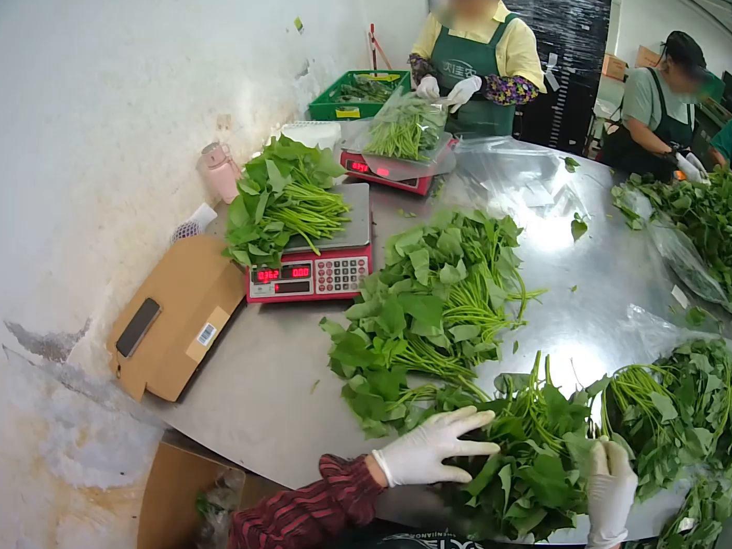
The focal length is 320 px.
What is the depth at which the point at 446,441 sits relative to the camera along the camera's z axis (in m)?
0.34

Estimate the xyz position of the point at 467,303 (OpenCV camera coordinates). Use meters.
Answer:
(0.203, 0.056, 0.617)

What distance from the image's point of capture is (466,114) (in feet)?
3.79

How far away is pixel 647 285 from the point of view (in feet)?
2.21

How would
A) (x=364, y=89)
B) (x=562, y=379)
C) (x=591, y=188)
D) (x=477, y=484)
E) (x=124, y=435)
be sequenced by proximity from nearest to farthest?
(x=477, y=484)
(x=562, y=379)
(x=124, y=435)
(x=591, y=188)
(x=364, y=89)

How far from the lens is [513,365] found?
1.974 ft

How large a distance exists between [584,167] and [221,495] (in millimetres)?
2041

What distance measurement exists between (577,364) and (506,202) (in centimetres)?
52.6

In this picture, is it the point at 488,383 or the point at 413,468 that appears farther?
the point at 488,383

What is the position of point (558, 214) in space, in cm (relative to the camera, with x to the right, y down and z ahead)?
(61.2, -20.1, 87.6)

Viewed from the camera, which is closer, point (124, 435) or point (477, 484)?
point (477, 484)

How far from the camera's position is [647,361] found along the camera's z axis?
1.787ft

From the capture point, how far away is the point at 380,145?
2.953 feet

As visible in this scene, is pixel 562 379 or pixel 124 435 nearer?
pixel 562 379

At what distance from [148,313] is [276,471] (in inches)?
19.31

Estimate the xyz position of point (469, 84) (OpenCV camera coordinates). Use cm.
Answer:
(35.2, -65.5, 91.1)

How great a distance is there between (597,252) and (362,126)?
0.85m

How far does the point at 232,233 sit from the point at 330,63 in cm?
151.2

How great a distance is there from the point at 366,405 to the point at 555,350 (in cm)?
43.9

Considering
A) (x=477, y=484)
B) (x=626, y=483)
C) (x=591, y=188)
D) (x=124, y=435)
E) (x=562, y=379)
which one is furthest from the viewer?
(x=591, y=188)

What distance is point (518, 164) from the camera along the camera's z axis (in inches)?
39.67

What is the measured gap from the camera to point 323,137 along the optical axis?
46.71 inches

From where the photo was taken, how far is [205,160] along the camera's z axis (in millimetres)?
904
